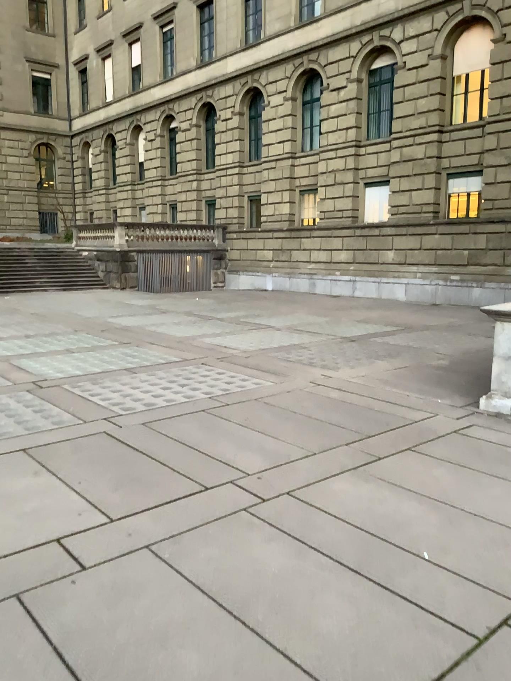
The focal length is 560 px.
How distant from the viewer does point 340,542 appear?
336 centimetres

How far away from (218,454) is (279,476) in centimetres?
66

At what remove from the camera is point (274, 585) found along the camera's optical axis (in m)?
2.92

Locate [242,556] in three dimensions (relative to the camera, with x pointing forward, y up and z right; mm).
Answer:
(3199, -1263, -69)

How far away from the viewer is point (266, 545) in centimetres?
332

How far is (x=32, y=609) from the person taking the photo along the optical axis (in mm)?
2684

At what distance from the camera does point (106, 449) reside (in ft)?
15.8

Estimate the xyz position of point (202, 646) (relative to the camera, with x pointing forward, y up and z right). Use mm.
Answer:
(2453, -1362, -226)

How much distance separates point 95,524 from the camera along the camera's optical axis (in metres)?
3.55

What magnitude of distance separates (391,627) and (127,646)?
3.90 feet

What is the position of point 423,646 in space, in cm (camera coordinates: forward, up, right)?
(247, -137, 74)

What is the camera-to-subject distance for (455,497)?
3953 mm

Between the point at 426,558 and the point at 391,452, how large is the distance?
1664 mm

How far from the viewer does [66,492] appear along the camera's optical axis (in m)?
3.99

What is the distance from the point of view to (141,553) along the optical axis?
3.21m
